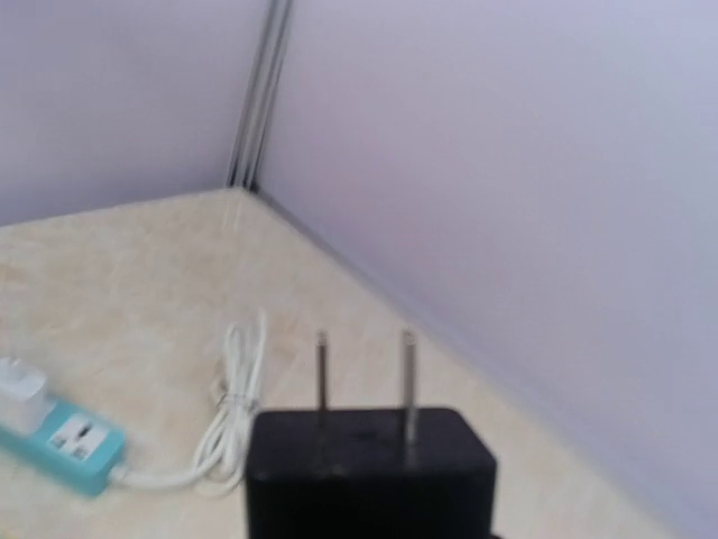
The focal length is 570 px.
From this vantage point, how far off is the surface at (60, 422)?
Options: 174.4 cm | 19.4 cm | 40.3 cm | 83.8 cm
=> 40.3 cm
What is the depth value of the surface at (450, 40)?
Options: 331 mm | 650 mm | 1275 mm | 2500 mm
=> 650 mm
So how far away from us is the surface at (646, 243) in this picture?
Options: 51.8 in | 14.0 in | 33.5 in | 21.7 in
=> 21.7 in
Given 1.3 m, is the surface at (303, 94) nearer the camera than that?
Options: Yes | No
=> Yes
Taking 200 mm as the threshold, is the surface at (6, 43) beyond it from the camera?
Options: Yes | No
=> Yes
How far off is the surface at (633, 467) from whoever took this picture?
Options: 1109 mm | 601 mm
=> 601 mm
